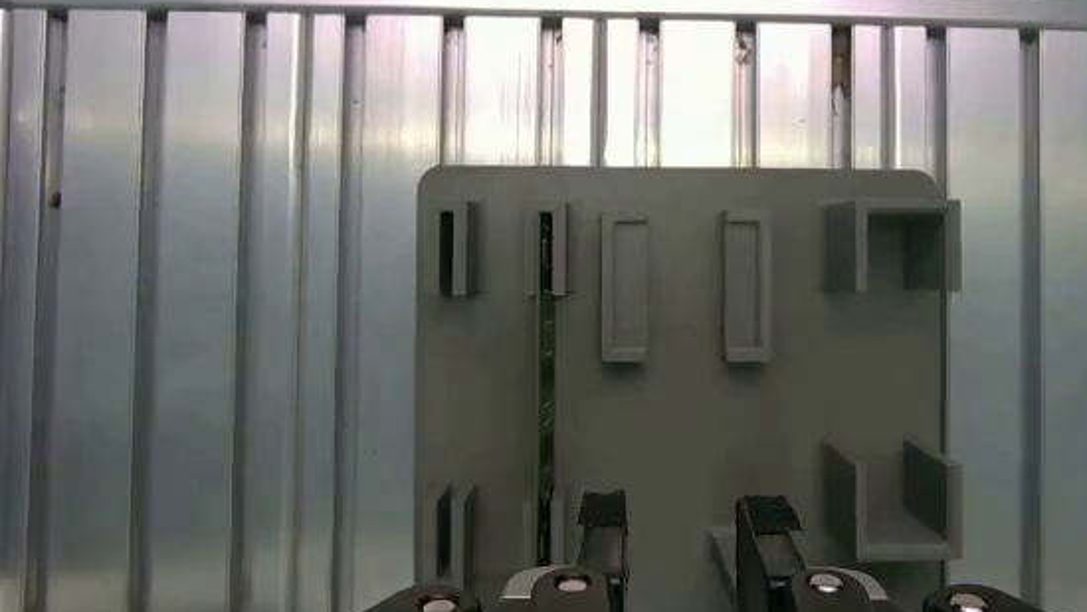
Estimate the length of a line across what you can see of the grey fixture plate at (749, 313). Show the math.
True span ≈ 20.6 cm
Edges: (418, 417), (941, 417)
Span in the image = 941 - 418 = 523 px
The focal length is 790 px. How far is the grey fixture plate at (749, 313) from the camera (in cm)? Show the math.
Depth = focal length · true span / span in the image = 790 · 20.6 / 523 = 31.1 cm
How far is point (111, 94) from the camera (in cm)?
31.3
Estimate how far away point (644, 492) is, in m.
0.306
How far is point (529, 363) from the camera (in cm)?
30.6
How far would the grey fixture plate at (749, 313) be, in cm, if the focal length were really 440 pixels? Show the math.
Depth = focal length · true span / span in the image = 440 · 20.6 / 523 = 17.3 cm
